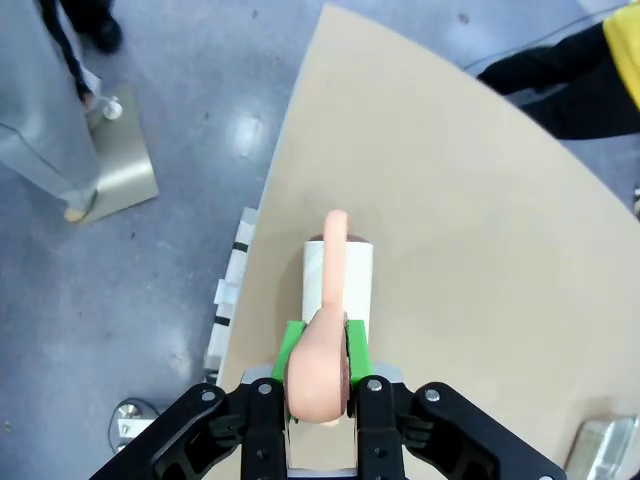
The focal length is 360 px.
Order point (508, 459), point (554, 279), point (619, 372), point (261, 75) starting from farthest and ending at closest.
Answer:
point (261, 75) → point (619, 372) → point (554, 279) → point (508, 459)

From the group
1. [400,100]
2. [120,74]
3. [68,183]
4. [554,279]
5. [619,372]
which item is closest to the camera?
[400,100]

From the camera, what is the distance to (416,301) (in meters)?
0.293

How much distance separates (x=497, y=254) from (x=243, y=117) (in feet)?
3.286

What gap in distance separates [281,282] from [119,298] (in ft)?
3.057

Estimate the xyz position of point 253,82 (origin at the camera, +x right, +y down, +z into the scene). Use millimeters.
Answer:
(-221, -557, 1143)

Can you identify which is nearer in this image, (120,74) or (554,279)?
(554,279)

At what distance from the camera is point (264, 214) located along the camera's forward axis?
25.1 centimetres

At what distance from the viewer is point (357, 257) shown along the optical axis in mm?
207

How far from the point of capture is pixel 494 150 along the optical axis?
0.335 meters

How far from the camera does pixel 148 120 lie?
102.2cm

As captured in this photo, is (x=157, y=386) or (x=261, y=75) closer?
(x=157, y=386)

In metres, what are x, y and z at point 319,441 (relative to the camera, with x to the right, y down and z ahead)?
(0.001, 0.155, 0.260)

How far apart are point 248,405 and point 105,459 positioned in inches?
49.63

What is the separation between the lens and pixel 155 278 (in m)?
1.019

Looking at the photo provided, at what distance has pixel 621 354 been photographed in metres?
0.455

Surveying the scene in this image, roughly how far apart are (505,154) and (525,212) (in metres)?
0.066

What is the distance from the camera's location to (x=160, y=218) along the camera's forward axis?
40.57 inches

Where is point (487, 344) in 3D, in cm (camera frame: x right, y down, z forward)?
(16.7, 9.7, 32.3)

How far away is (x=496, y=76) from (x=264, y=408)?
144.8 cm

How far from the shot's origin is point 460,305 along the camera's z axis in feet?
1.017

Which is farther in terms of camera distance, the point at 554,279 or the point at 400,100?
the point at 554,279

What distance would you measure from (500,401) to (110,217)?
42.41 inches
